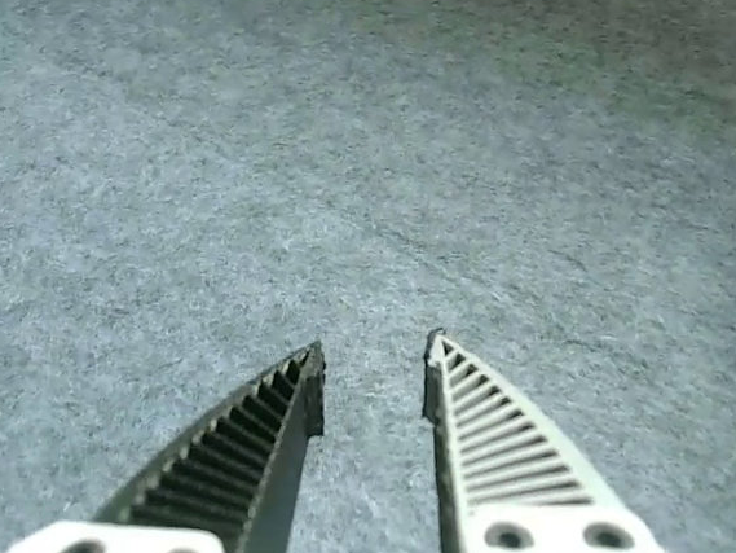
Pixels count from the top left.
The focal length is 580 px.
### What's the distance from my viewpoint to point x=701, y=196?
~0.271m

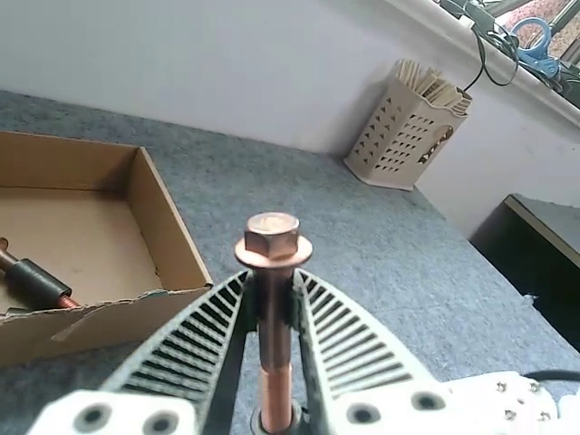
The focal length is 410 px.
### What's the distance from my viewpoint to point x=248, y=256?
~0.115m

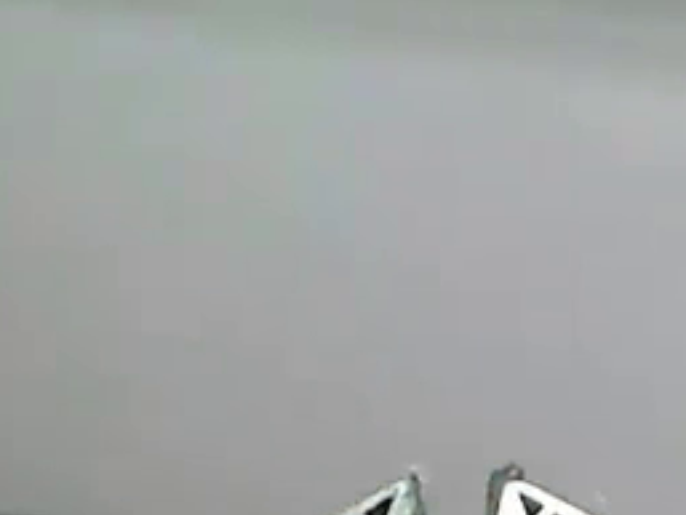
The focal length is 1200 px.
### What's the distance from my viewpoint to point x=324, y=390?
~0.494m

